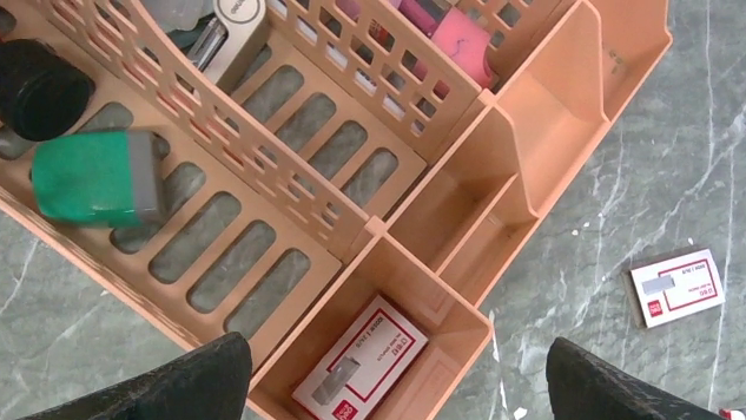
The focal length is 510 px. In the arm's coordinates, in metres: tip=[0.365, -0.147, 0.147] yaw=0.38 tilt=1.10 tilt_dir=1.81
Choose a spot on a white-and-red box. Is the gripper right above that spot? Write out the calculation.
White-and-red box: at (354, 376)
Going straight down, the gripper lands at: (341, 362)
Gap right in the picture ≈ 0.007 m
Gap up in the picture ≈ -0.007 m
Picture right, in the arm's axes = (cos(yaw), sin(yaw)) = (cos(0.38), sin(0.38)) = (0.929, 0.371)
Picture up, in the arm's axes = (-sin(yaw), cos(yaw)) = (-0.371, 0.929)
Move = gap right * picture right + gap up * picture up = 0.007 * (0.929, 0.371) + (-0.007) * (-0.371, 0.929) = (0.009, -0.004) m
New position = tip + move = (0.365, -0.147) + (0.009, -0.004) = (0.374, -0.151) m
Distance to move = sqrt(0.009^2 + (-0.004)^2) = 0.010 m
Lined up (within 0.02 m)? 0.010 < 0.02, so yes
